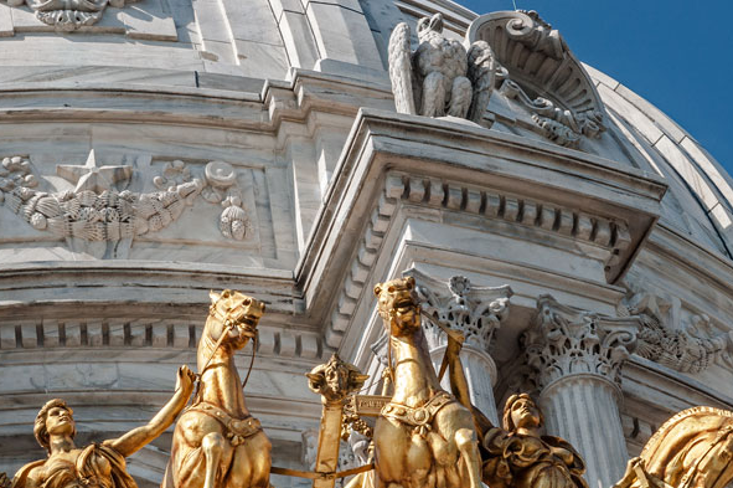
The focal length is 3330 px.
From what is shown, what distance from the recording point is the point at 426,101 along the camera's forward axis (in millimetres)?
36163

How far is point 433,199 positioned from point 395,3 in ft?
42.9

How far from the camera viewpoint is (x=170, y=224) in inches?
1496

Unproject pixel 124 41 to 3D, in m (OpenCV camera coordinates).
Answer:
(-3.01, -2.52, 41.47)

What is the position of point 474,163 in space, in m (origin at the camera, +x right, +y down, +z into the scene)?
(1.09, -0.81, 33.59)

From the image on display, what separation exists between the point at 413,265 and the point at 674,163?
54.1 feet

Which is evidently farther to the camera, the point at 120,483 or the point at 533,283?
the point at 533,283

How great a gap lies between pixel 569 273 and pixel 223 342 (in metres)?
10.2

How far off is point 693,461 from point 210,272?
13038mm

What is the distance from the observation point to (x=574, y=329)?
109 ft

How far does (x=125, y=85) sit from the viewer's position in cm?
3962

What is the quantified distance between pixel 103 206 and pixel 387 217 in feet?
18.2

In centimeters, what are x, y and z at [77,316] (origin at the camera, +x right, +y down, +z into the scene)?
(-312, 78, 3585)

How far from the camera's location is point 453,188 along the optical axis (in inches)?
1316

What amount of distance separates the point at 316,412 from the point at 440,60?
4123mm

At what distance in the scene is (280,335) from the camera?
35.7 metres

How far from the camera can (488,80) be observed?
36.5m

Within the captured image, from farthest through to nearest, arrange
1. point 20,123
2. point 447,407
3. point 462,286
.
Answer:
point 20,123 > point 462,286 > point 447,407

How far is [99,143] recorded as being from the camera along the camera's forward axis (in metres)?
38.9

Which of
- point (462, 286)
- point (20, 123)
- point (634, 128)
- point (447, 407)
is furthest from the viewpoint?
point (634, 128)

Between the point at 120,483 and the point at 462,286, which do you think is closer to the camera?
the point at 120,483

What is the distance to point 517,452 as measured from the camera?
2381 centimetres

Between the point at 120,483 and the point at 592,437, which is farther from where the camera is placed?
the point at 592,437
